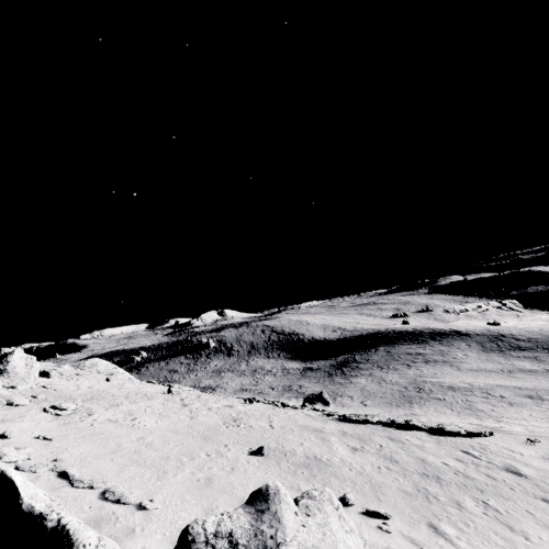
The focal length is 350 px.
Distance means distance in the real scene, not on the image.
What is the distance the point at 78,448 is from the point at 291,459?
27.2 ft

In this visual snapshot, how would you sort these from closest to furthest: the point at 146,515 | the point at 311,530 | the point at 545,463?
the point at 311,530 < the point at 146,515 < the point at 545,463

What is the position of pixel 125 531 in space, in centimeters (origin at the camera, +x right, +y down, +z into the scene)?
(-339, 589, 769)

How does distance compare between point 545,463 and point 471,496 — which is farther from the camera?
point 545,463

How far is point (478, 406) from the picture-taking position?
35086 millimetres

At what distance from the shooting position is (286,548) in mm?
4567

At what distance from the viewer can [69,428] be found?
14789 mm

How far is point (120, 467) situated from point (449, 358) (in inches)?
2535

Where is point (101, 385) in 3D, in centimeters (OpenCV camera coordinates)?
(-1447, 945, 2859)

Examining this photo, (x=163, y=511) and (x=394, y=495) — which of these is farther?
(x=394, y=495)

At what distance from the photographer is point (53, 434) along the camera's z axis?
13.7 m

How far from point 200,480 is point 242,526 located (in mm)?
7616

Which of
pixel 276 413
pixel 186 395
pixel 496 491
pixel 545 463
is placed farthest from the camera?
pixel 186 395

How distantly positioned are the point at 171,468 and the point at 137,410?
10055 mm

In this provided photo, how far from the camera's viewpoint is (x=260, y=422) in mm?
20544

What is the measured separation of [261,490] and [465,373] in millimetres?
56368

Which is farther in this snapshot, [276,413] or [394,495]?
[276,413]

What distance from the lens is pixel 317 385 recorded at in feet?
195

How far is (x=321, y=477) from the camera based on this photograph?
1295 cm

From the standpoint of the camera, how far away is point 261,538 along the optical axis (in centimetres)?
470

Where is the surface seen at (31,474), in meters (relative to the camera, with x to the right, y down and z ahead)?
(-6.99, 5.80, 9.68)

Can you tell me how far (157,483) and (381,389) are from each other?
41836mm

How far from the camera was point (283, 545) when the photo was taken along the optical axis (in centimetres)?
464
